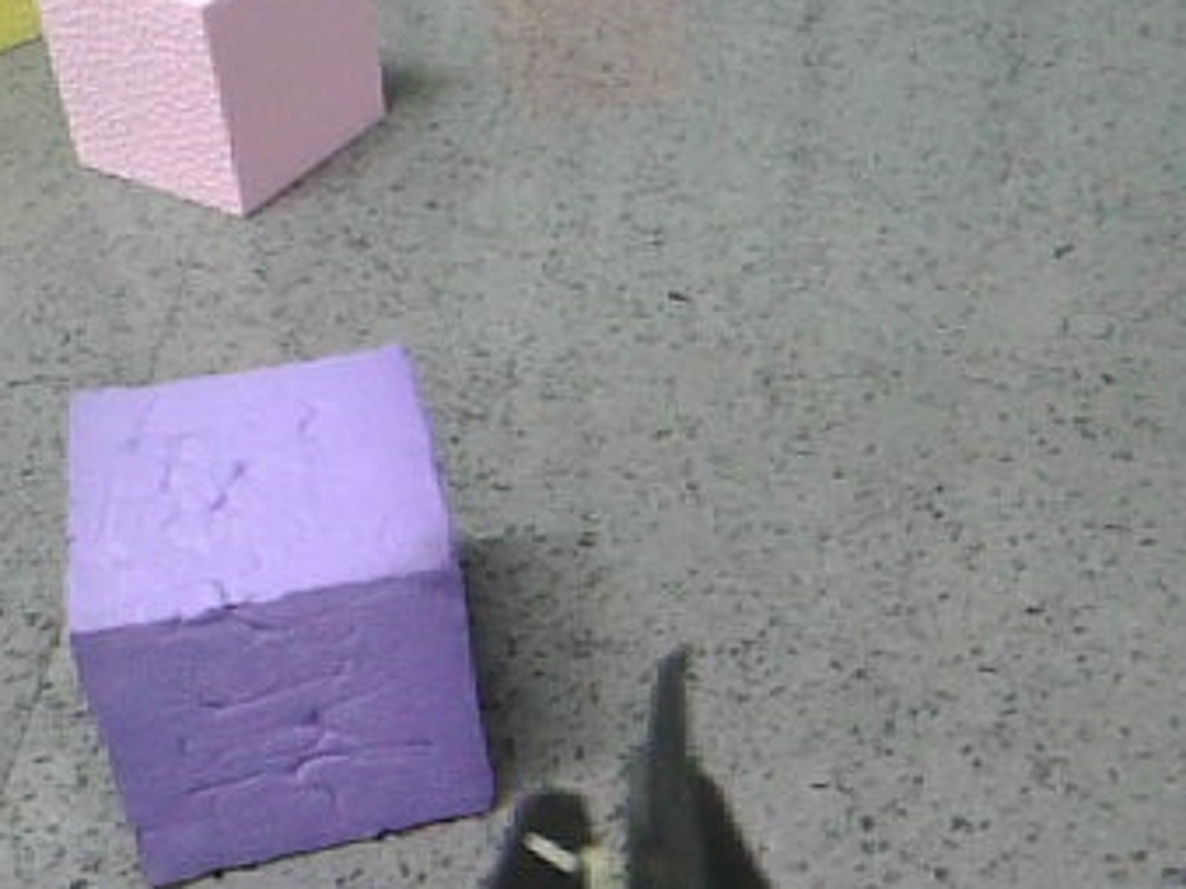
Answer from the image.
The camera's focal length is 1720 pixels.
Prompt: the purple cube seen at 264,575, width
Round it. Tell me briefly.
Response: Measured across, the purple cube seen at 264,575 comes to 6 centimeters.

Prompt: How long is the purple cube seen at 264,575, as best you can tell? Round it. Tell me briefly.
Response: At its longest, the purple cube seen at 264,575 measures roughly 8 centimeters.

